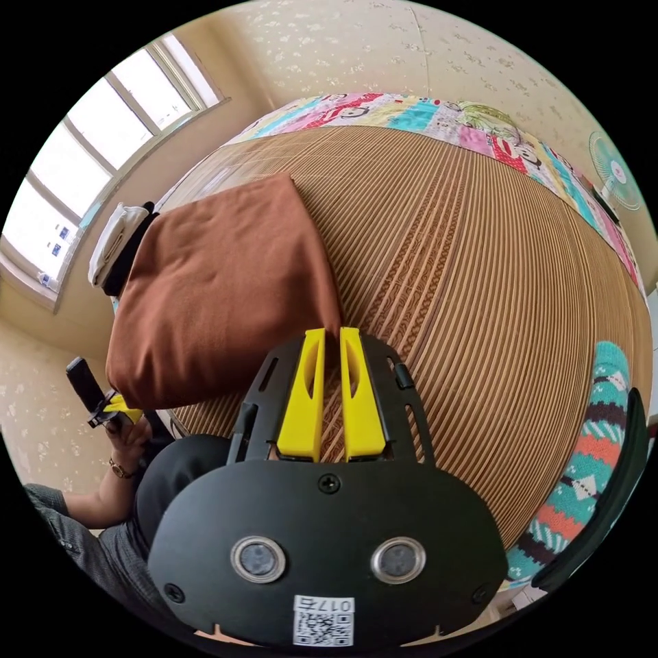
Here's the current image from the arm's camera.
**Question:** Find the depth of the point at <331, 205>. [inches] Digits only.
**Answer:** 10.8

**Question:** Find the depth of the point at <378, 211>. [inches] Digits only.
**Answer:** 10.1

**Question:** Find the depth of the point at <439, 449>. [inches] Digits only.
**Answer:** 5.9

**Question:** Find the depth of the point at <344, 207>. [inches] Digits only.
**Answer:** 10.6

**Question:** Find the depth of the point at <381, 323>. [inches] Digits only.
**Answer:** 8.2

